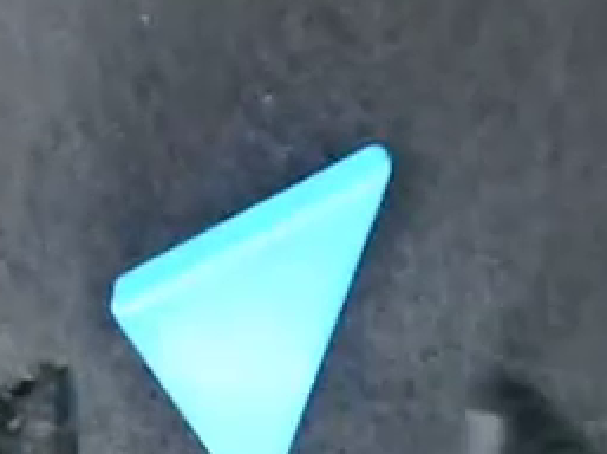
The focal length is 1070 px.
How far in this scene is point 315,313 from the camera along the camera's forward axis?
11.8cm

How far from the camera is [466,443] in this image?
13.5cm

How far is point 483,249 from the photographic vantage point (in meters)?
0.125

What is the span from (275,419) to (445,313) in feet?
0.077

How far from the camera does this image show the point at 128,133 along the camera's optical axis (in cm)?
11.6

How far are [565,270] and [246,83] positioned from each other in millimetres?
42

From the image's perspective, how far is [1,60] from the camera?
0.367ft

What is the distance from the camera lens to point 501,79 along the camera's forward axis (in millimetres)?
117

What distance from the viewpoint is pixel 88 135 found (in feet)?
0.381

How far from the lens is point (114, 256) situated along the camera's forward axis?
0.122m

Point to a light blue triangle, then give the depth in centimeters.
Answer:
[251, 315], 11.8 centimeters

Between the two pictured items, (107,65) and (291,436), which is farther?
(291,436)

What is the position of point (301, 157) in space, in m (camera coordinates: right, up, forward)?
(0.000, 0.008, 0.119)

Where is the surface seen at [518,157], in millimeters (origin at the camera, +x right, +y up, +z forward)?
(23, 7, 121)
